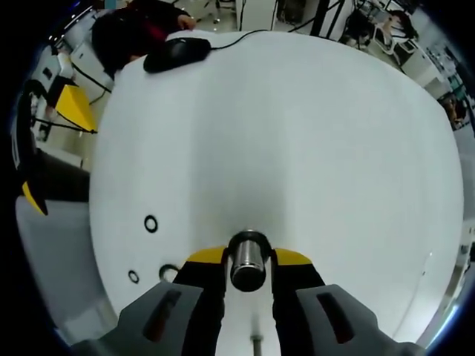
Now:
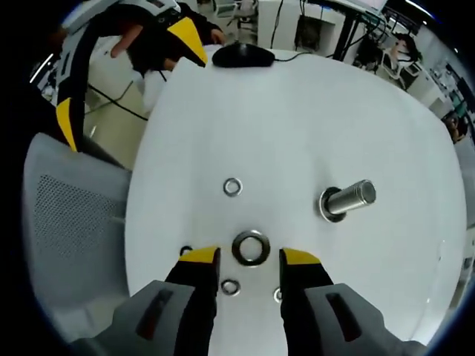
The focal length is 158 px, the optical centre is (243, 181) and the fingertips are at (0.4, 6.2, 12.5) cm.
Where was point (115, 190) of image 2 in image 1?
[78, 222]
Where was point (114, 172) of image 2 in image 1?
[74, 210]
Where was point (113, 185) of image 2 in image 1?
[75, 220]
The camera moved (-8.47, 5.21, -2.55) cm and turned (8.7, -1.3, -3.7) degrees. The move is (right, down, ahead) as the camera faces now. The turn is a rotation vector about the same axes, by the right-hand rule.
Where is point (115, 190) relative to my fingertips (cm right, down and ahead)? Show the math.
Match in image 1: (78, 222)
Lens distortion: too large to triangulate
Estimated depth ≈ 15.8 cm
Right of the camera ≈ -16.9 cm
Down from the camera ≈ 1.2 cm
Offset = (right, down, depth) − fingertips = (-16.9, 1.2, 15.8) − (0.4, 6.2, 12.5) = (-17.3, -5.0, 3.3) cm
Between the fingers? no
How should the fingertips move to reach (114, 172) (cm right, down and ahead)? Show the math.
Match in image 1: (74, 210)
Lens distortion: too large to triangulate
Estimated depth ≈ 15.7 cm
Right of the camera ≈ -17.0 cm
Down from the camera ≈ -1.2 cm
Offset = (right, down, depth) − fingertips = (-17.0, -1.2, 15.7) − (0.4, 6.2, 12.5) = (-17.4, -7.4, 3.2) cm
Between the fingers? no
